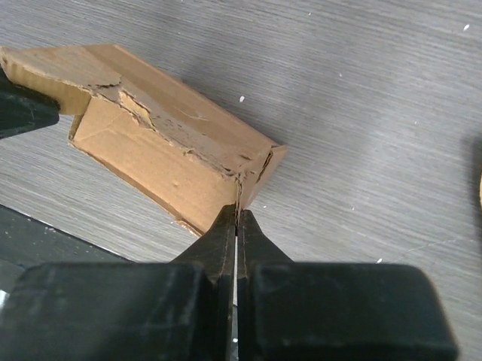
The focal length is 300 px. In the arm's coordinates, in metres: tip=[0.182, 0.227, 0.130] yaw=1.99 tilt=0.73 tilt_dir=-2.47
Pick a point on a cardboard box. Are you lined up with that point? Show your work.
Cardboard box: pixel (183, 139)
Going straight down, the gripper lands at: (267, 179)
Error right in the image ~ -0.014 m
Error up in the image ~ 0.039 m
Image right, in the arm's axes = (cos(yaw), sin(yaw)) = (cos(1.99), sin(1.99)) = (-0.407, 0.913)
Image up, in the arm's axes = (-sin(yaw), cos(yaw)) = (-0.913, -0.407)
Move = error right * image right + error up * image up = -0.014 * (-0.407, 0.913) + 0.039 * (-0.913, -0.407) = (-0.030, -0.029) m
New position = tip + move = (0.182, 0.227) + (-0.030, -0.029) = (0.152, 0.198) m
Distance to move = sqrt((-0.030)**2 + (-0.029)**2) = 0.042 m
Lined up (within 0.02 m)? 0.042 >= 0.02, so no
